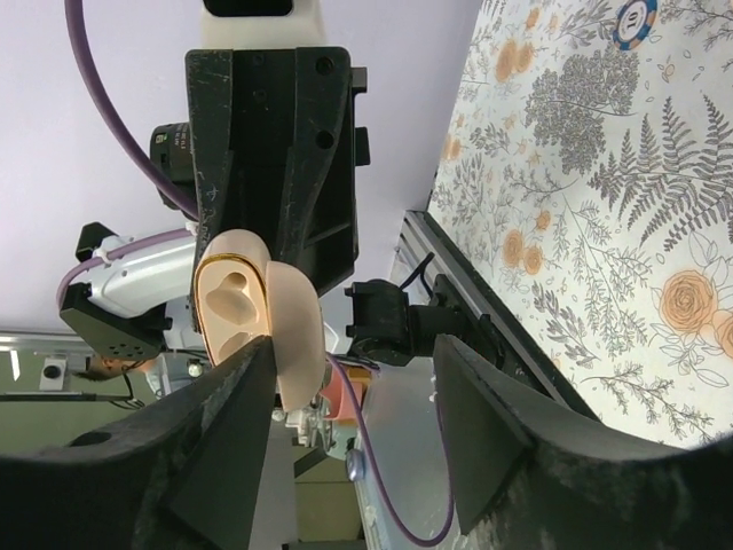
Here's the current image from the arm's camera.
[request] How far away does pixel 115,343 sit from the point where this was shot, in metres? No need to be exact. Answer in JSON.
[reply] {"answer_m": 0.47}
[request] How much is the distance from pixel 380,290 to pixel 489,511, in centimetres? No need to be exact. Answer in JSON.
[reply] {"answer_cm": 47}
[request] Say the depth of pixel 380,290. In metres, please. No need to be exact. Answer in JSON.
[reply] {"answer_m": 0.56}
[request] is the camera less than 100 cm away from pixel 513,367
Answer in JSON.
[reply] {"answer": true}
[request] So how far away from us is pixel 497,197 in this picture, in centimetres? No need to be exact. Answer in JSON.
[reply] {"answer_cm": 56}
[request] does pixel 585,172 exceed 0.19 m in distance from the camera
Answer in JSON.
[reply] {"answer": true}
